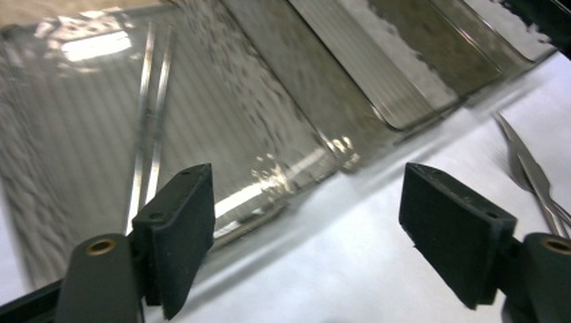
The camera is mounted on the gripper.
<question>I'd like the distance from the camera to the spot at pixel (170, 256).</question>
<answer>2.6 inches.</answer>
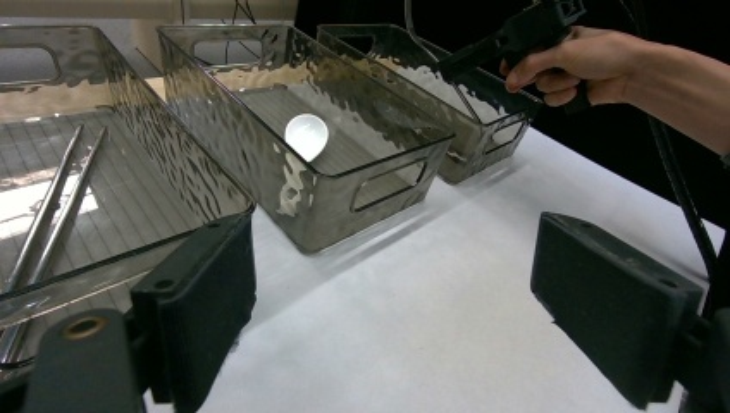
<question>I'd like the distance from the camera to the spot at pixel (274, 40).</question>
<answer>17.4 inches.</answer>
